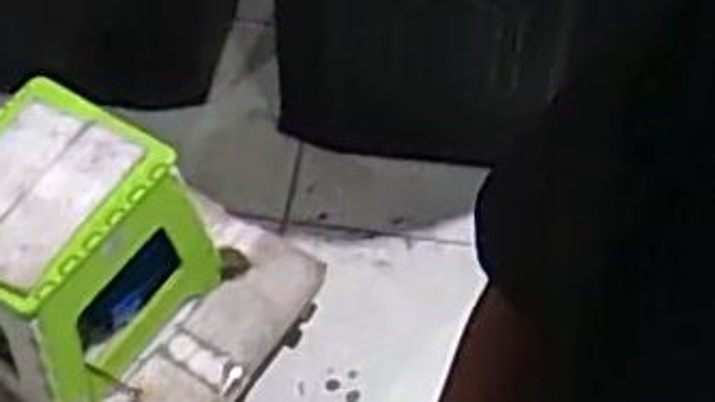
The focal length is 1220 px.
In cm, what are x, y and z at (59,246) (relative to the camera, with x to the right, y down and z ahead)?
(-32.3, 4.9, 131.2)

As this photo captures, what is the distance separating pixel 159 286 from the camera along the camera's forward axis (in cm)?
149.7

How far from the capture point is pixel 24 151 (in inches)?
54.58

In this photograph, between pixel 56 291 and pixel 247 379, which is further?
pixel 247 379

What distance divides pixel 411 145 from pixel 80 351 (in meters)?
0.616

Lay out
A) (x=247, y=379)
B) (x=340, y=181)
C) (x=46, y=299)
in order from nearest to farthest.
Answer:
(x=46, y=299)
(x=247, y=379)
(x=340, y=181)

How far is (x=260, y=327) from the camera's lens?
154.6 cm

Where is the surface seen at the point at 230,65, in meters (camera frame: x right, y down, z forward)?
(-0.208, -0.222, 1.998)

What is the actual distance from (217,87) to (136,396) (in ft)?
2.005

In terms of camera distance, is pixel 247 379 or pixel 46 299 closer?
pixel 46 299

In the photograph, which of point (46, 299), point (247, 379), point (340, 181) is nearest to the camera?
point (46, 299)

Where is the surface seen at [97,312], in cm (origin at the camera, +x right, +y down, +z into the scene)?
(-31.2, 13.4, 145.7)

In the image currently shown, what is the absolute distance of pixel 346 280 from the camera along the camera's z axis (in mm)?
1650

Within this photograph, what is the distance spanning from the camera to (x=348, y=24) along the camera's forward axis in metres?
1.751

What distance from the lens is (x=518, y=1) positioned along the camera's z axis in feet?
5.091

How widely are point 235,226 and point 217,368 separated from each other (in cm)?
20.3

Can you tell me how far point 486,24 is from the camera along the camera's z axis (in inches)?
62.38

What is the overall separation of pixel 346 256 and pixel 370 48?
0.996 ft

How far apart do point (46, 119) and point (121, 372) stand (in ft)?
1.083

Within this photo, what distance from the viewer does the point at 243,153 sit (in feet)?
6.377

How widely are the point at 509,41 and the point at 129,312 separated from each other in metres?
0.596

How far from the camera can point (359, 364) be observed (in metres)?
1.627

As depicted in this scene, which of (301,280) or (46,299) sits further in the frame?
(301,280)
